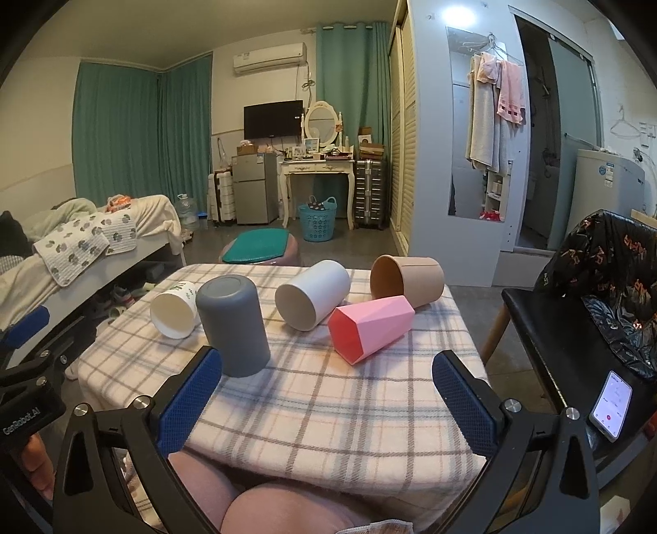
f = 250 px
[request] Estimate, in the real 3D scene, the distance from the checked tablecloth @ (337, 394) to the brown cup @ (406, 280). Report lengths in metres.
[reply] Approx. 0.167m
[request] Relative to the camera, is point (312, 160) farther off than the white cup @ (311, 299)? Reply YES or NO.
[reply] YES
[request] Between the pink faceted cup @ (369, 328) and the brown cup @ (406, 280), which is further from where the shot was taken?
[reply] The brown cup
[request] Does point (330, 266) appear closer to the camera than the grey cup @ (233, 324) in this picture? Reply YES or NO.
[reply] NO
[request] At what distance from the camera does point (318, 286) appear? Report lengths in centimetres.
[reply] Approx. 32.4cm
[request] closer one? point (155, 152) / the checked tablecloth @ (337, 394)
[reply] The checked tablecloth @ (337, 394)
